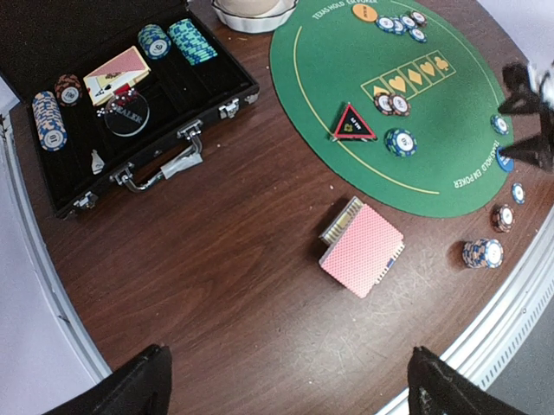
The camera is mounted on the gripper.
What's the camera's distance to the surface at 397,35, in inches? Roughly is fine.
~17 in

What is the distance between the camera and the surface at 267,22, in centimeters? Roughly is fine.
~37 cm

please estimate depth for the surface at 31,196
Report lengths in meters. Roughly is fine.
~0.31 m

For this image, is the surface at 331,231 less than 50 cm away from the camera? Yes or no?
Yes

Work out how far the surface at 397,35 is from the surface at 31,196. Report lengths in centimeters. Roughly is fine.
~66 cm

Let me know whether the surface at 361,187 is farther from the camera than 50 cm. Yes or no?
No

